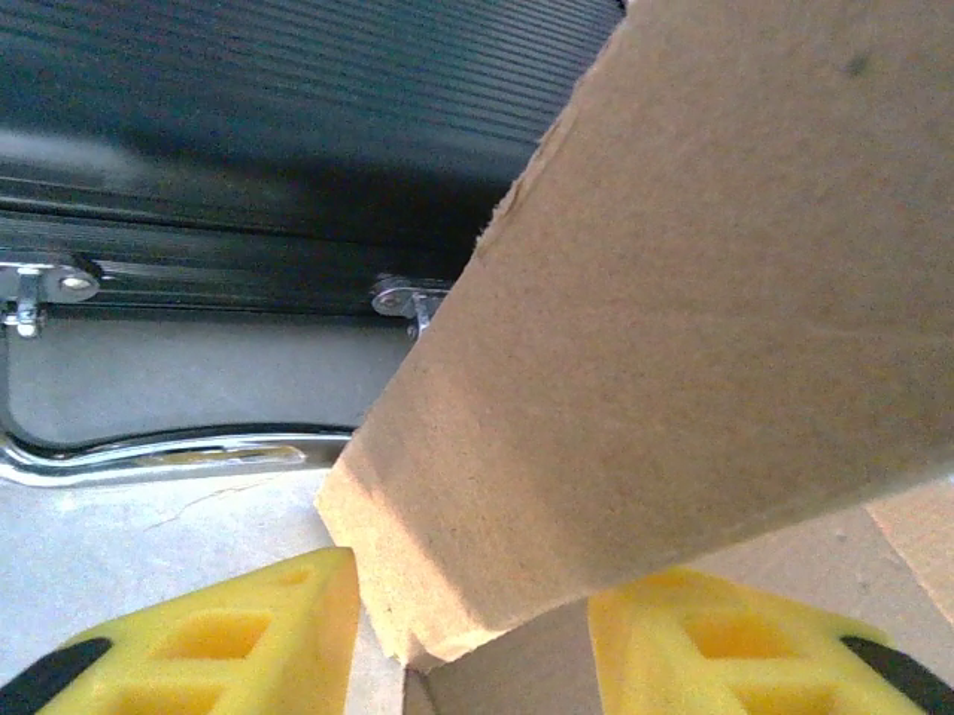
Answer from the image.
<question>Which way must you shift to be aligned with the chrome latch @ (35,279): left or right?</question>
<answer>Left</answer>
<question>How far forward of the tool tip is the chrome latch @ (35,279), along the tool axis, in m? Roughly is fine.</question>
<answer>0.04 meters</answer>
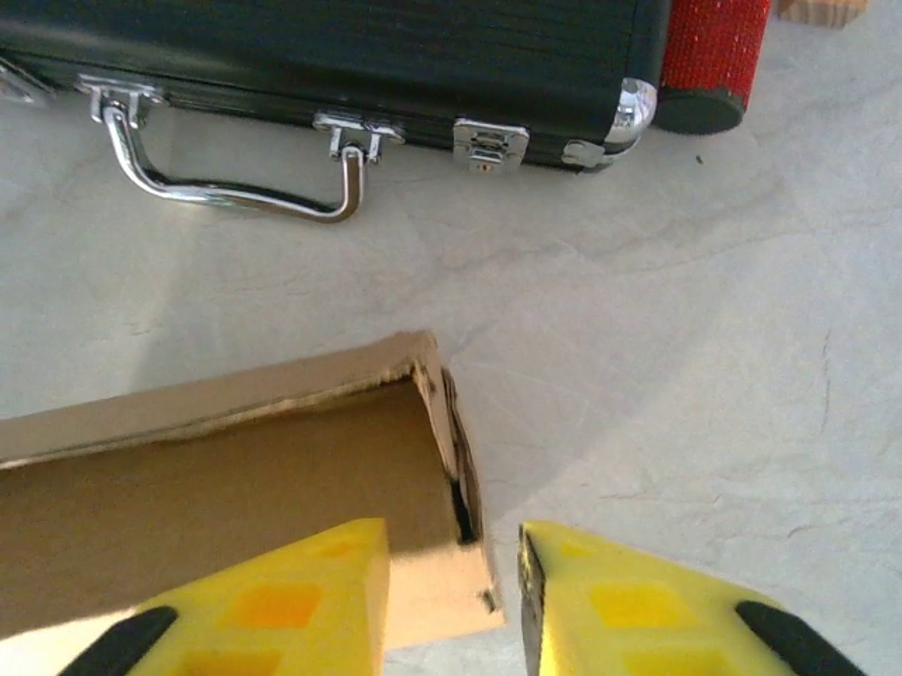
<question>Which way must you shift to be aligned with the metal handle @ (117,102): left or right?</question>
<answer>Left</answer>
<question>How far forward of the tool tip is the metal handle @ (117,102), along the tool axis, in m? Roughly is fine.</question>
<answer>0.16 meters</answer>
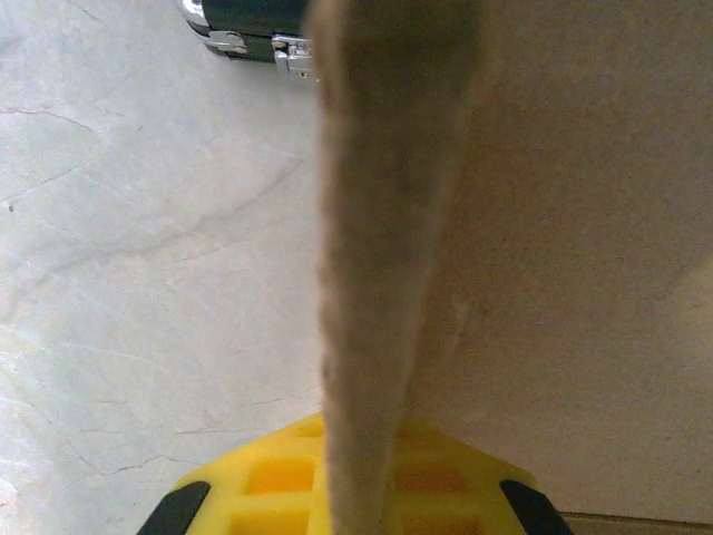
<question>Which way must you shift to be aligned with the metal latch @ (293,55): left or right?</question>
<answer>Left</answer>
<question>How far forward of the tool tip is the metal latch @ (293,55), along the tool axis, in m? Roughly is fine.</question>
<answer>0.14 meters</answer>
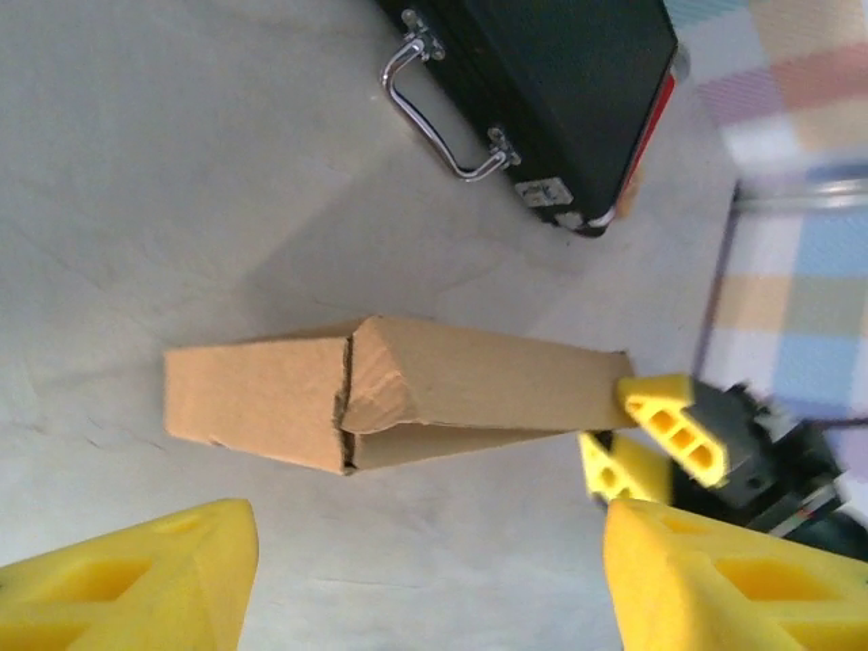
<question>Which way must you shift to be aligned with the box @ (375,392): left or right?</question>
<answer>Left</answer>
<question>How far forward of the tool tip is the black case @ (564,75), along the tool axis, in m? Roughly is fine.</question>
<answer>0.33 meters</answer>
